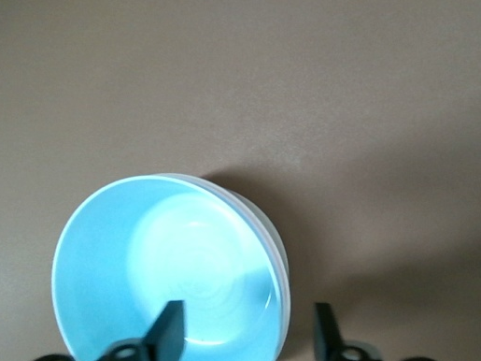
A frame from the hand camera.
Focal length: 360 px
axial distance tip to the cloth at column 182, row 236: no cloth in this image
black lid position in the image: not visible
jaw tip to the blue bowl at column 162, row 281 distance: 7.4 cm
